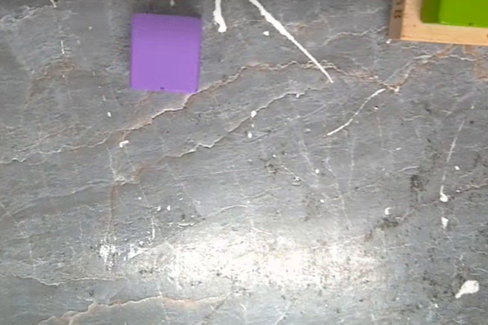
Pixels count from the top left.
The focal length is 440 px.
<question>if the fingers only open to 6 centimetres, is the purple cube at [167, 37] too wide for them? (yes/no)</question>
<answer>No.</answer>
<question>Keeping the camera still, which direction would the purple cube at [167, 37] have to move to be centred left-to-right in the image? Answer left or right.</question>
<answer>Right.</answer>
